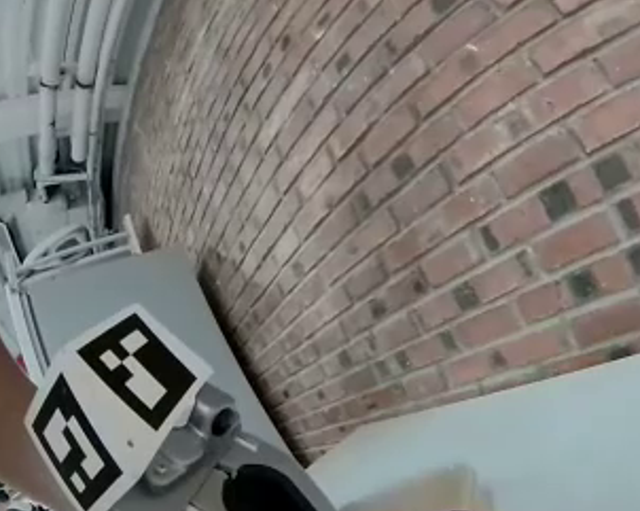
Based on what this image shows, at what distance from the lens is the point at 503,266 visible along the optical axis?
16.11 inches

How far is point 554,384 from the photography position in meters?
0.32

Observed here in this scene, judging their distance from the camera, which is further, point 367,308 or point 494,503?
point 367,308

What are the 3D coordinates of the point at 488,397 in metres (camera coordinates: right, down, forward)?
(0.257, 0.219, 0.423)

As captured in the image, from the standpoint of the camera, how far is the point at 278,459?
200mm

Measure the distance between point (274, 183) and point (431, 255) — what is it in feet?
1.43

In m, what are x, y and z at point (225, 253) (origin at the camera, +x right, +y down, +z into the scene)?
(-0.286, -0.012, 1.062)

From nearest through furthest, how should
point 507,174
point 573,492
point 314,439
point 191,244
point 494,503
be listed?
point 573,492
point 494,503
point 507,174
point 314,439
point 191,244

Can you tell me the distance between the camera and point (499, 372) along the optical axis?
42.8 centimetres

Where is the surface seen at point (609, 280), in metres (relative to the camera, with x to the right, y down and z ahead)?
(0.348, 0.007, 0.293)

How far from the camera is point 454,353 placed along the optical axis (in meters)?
0.49

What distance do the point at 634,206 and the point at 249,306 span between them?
0.97m

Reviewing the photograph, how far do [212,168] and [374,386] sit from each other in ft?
2.54

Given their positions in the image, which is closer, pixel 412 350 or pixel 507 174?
pixel 507 174

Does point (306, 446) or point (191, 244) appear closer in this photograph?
point (306, 446)

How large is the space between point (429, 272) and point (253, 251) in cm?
54.5

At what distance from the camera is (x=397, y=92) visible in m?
0.52

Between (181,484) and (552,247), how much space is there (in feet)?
1.47

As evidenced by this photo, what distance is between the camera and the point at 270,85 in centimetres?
76.9

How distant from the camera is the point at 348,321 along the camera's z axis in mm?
685

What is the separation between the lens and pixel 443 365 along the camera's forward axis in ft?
1.68

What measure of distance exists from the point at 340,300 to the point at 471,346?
30.7 cm

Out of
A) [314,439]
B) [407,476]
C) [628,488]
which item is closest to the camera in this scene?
[628,488]
